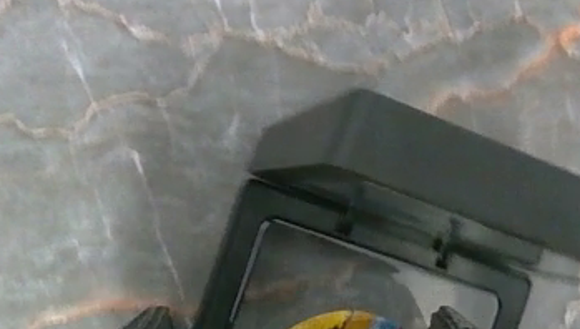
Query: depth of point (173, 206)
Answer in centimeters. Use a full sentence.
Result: The estimated depth of point (173, 206) from the camera is 15.3 centimeters.
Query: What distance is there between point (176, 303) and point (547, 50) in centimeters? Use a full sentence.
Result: Measured point to point, point (176, 303) and point (547, 50) are 10.4 centimeters apart.
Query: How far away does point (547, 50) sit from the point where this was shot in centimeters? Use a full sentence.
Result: From where the picture was taken, point (547, 50) is about 17.2 centimeters away.
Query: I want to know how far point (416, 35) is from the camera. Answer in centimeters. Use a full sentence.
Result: Measured from the camera, point (416, 35) is 16.5 centimeters away.
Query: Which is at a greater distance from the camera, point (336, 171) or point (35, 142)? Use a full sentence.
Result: As for point (336, 171) and point (35, 142), the farther away is point (35, 142).
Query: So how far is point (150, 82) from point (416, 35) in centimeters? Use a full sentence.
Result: The straight-line distance between point (150, 82) and point (416, 35) is 6.0 centimeters.
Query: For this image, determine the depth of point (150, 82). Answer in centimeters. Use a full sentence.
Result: The distance from the camera to point (150, 82) is 15.3 centimeters.
